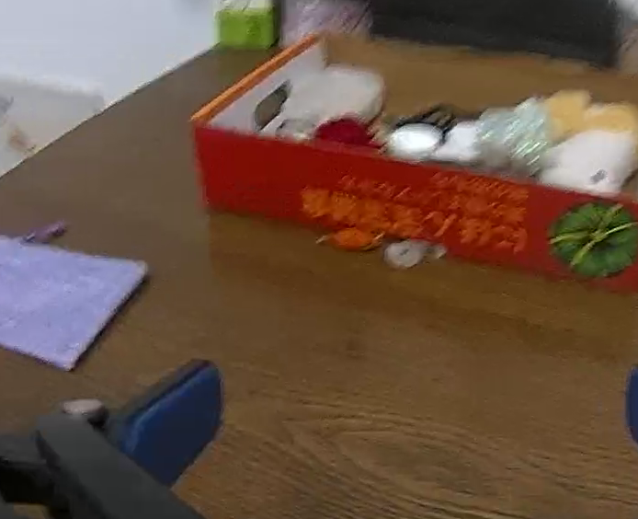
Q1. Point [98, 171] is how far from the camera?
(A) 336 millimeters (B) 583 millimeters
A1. (B)

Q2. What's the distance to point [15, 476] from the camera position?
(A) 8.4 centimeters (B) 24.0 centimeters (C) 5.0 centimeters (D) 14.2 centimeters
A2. (A)

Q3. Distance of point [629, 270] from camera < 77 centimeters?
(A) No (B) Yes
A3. (B)

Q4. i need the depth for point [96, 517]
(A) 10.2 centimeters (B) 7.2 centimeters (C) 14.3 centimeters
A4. (B)

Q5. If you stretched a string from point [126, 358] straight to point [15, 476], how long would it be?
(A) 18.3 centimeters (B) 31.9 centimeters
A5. (B)

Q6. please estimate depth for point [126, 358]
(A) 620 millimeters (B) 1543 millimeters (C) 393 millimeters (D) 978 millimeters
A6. (C)

